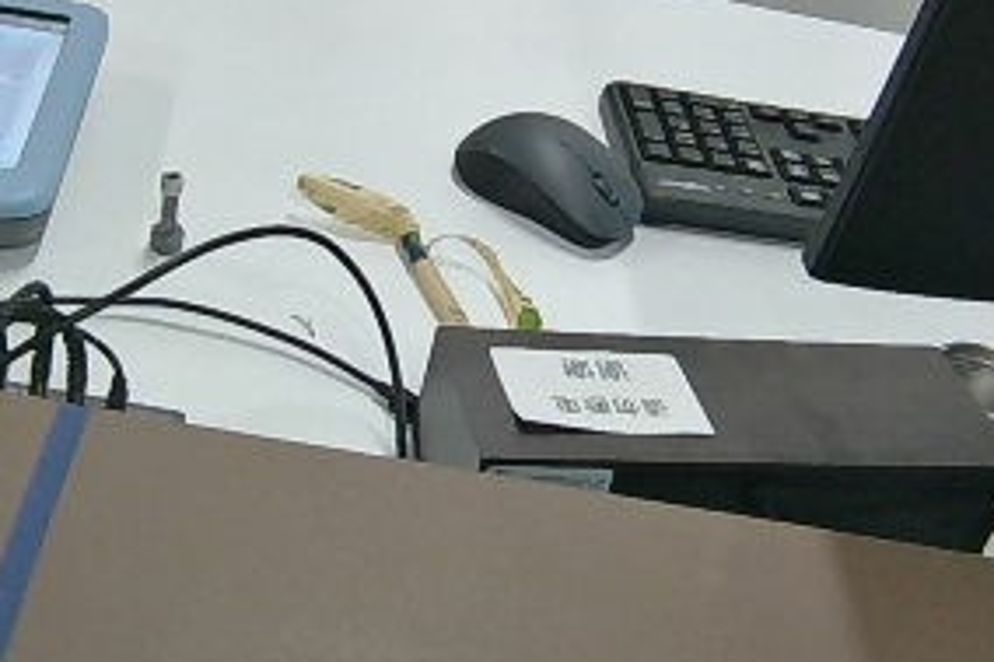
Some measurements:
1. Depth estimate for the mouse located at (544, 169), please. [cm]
Estimated at 85.0 cm.
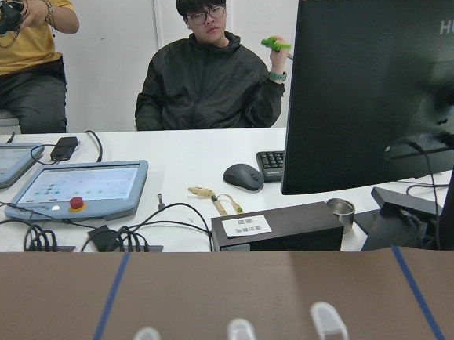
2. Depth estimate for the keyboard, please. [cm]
Estimated at 96.4 cm.
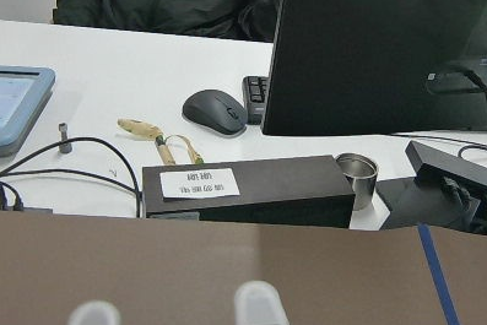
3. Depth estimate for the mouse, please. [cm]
Estimated at 84.4 cm.
